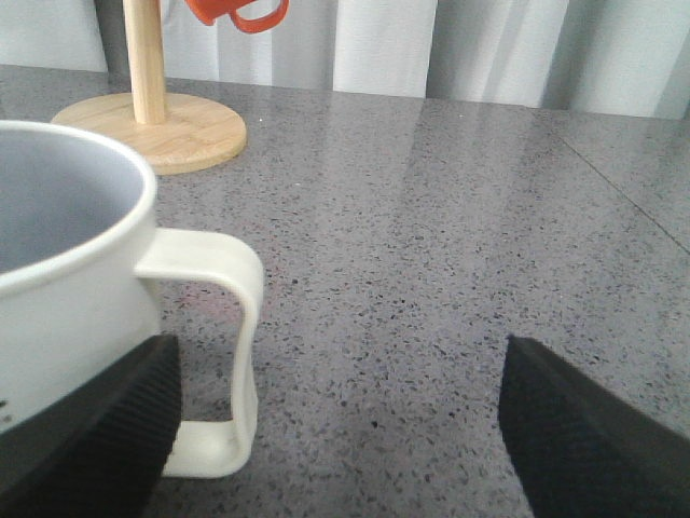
(1) Would a 5.9 inches advance of the gripper push its fingertips past the spot where they're even with the orange mug located at (260, 24)?
Solution: no
(2) Are the gripper's fingertips right or left of the wooden mug tree located at (185, 134) from this viewpoint?
Solution: right
(3) With respect to the camera, is the orange mug located at (260, 24) moved farther or closer when it's brought to the cup located at (84, 250)?
Solution: closer
